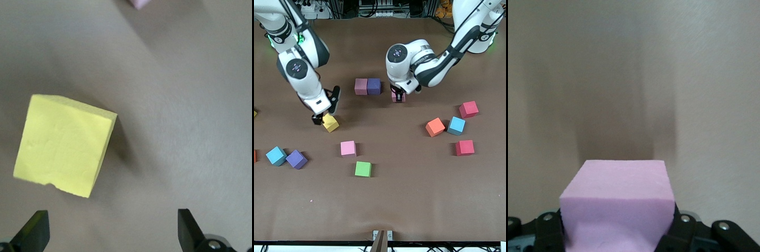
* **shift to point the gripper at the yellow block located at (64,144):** left by 3.6 centimeters and up by 5.1 centimeters
